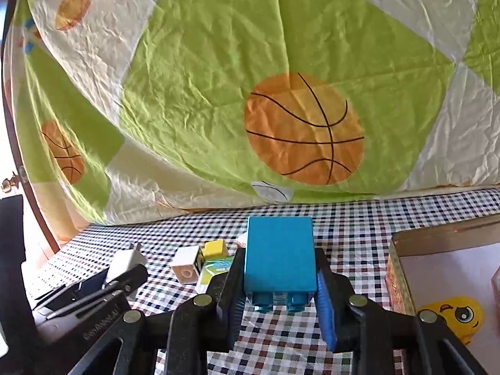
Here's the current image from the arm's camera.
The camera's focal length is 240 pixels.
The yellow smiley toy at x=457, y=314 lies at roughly 0.121 m from the camera.
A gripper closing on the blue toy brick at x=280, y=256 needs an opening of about 0.031 m.
